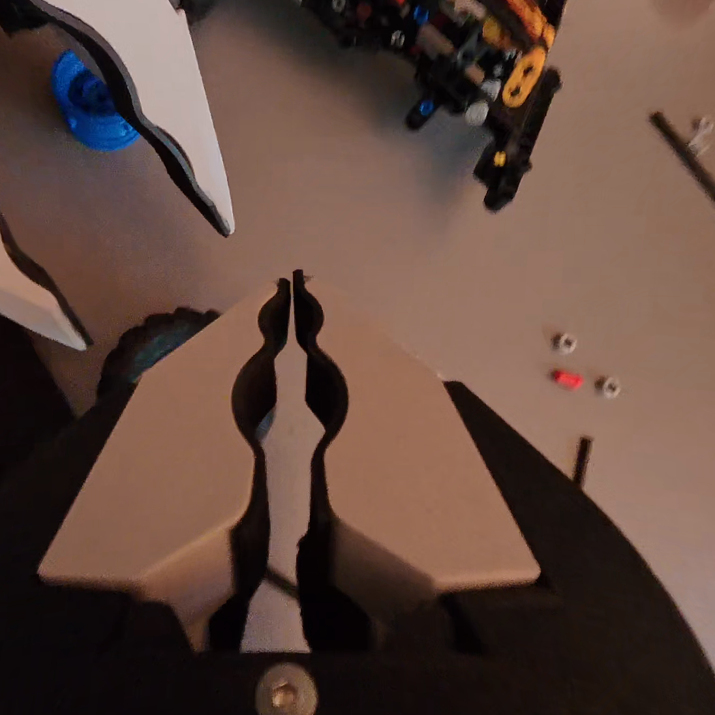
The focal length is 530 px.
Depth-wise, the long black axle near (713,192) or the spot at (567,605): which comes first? The spot at (567,605).
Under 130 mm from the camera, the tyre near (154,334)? No.
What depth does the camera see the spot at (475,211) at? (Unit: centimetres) 23.2 cm.
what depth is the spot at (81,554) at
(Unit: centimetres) 6.3 cm.
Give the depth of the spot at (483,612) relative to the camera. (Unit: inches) 2.5 in.
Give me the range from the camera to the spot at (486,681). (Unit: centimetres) 5.4 cm.
